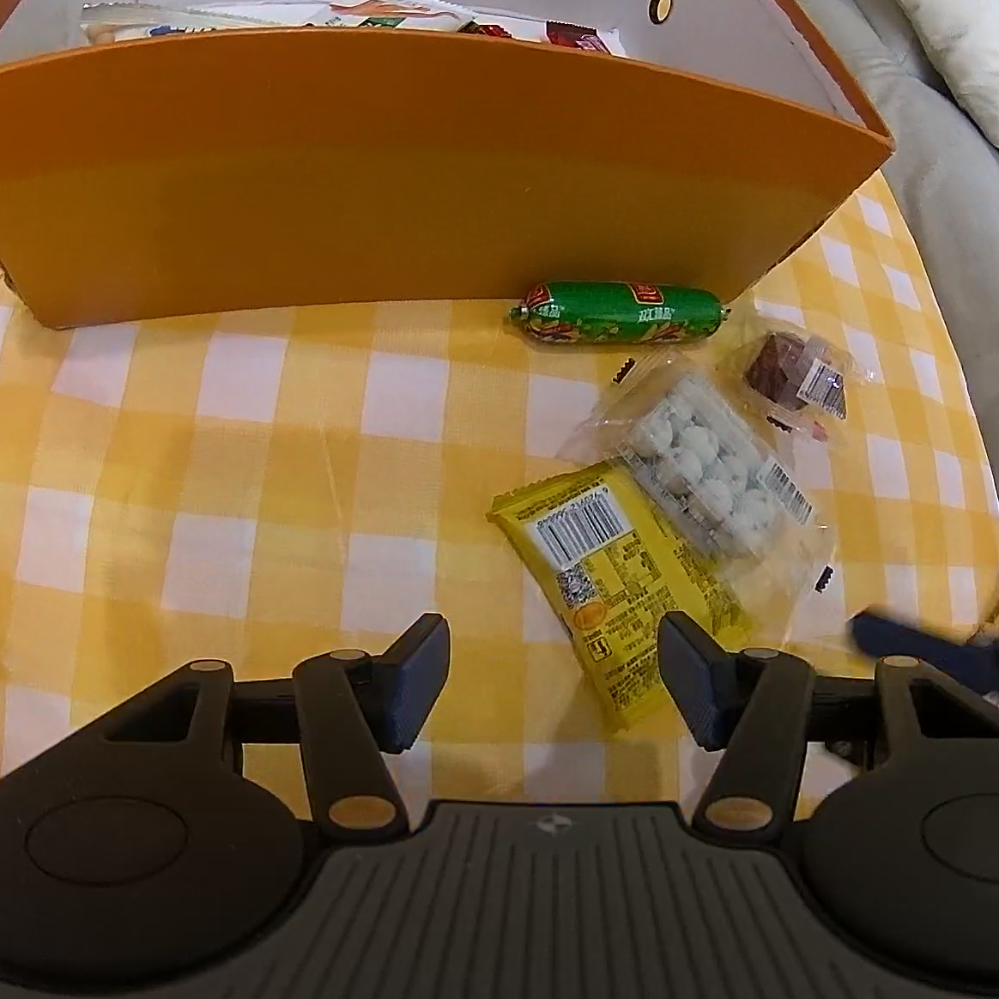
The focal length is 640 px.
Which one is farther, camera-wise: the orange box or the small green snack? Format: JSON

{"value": "small green snack"}

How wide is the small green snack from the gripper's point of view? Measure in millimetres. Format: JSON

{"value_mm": 23}

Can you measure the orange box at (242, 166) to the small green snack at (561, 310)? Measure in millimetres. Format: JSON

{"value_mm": 121}

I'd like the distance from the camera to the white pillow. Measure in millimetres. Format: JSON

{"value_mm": 476}

